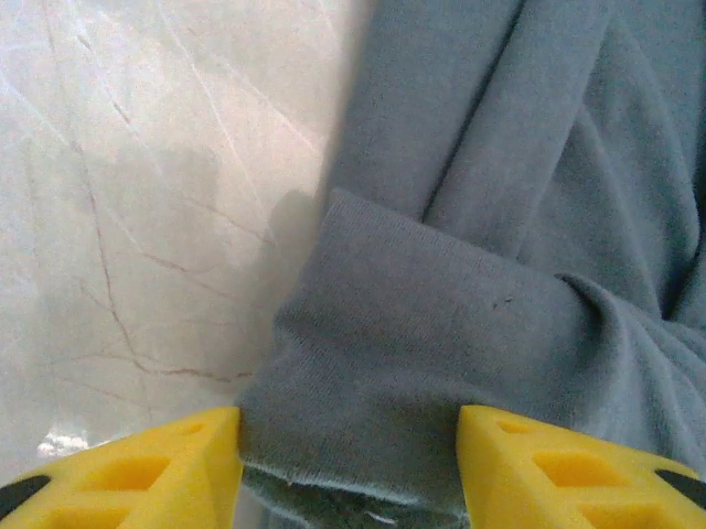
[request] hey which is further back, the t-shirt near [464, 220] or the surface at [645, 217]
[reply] surface at [645, 217]
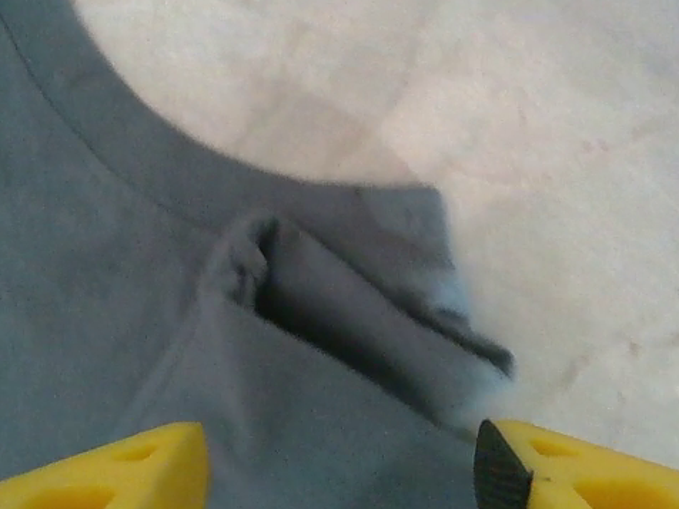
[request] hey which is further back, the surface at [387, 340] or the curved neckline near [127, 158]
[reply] curved neckline near [127, 158]
